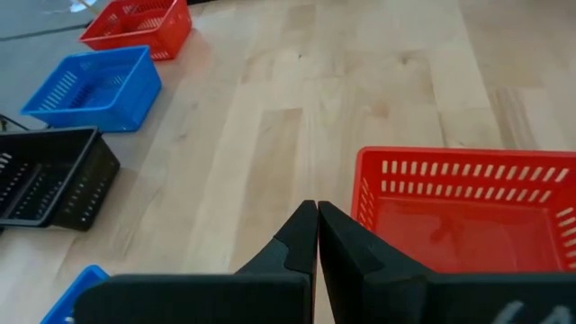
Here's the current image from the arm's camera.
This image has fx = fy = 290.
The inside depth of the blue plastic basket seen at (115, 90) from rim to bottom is 4.9 cm.
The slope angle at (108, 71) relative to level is 82°.
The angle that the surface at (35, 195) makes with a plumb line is 82°.
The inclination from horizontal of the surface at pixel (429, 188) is 79°.
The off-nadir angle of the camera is 36°.
